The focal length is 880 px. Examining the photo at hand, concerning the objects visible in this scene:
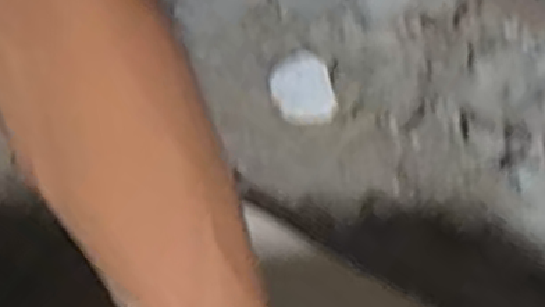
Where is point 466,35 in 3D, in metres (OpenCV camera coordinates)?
(0.136, -0.083, 0.620)

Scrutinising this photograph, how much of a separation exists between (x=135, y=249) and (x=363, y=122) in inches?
9.99

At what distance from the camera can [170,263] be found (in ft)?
1.179

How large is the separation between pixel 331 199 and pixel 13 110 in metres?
0.251

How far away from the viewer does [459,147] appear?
57.5cm

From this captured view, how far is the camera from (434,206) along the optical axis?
1.819ft

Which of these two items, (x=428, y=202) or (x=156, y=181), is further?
(x=428, y=202)

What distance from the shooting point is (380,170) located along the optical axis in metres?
0.563

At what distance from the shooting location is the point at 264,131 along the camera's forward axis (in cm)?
56.8

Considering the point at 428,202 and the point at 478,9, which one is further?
the point at 478,9

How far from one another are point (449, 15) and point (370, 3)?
0.187 feet

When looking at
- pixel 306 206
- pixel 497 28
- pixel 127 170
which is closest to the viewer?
pixel 127 170

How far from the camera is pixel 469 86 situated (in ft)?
1.972

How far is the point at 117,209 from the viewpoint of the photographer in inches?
14.02

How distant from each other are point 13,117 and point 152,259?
0.262 ft

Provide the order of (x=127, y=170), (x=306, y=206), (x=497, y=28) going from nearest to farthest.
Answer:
(x=127, y=170), (x=306, y=206), (x=497, y=28)

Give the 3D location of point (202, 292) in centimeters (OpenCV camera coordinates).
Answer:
(-2.9, 5.8, 36.2)

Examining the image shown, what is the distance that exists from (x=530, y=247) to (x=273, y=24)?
0.230m

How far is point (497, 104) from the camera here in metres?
0.595

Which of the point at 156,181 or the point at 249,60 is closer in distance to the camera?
the point at 156,181

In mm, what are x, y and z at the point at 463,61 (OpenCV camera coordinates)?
(133, -64, 612)

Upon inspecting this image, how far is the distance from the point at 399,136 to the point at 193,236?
0.827 feet

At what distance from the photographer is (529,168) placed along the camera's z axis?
1.876ft
